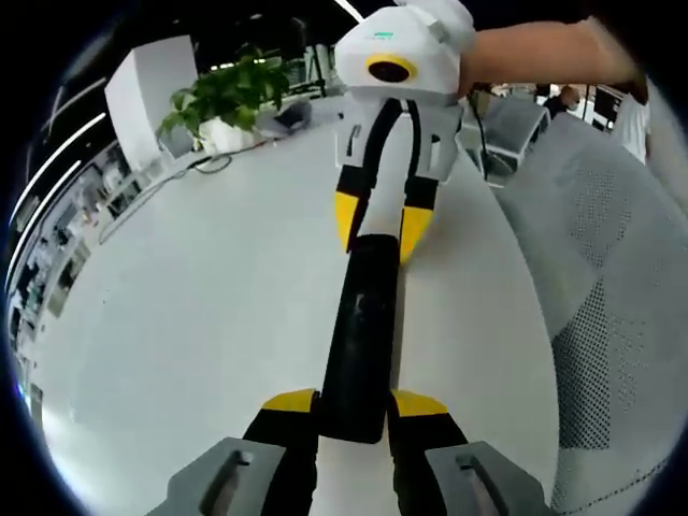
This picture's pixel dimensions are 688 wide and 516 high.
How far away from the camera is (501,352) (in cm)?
12.8

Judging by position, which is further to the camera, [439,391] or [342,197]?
[342,197]

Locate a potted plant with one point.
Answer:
[226,102]

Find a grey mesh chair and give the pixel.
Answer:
(613, 301)

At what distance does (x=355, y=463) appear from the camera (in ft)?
0.319

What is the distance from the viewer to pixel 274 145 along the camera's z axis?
1.489ft

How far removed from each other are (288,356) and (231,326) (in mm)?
59

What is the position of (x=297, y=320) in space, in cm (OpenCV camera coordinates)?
(-4.4, 3.1, 16.1)

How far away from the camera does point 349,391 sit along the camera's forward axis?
0.106 metres

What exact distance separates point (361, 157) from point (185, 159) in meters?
1.000

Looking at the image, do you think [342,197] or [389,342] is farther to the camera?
[342,197]

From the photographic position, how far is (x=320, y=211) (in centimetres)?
24.3

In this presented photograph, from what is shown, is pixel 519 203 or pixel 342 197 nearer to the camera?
pixel 342 197

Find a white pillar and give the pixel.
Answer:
(156,91)

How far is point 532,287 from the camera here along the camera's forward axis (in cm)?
15.4

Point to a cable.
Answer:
[197,166]

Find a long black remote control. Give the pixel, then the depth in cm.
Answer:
(360, 333), 12.6 cm

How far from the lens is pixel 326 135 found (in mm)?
446

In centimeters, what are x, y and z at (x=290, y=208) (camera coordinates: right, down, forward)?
(-7.9, -8.4, 25.6)

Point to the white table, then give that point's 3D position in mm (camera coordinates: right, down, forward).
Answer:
[194, 312], at (-154, 32, 173)

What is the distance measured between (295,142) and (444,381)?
0.530 m

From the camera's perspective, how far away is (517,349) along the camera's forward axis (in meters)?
0.126

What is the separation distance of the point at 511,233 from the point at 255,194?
0.336m
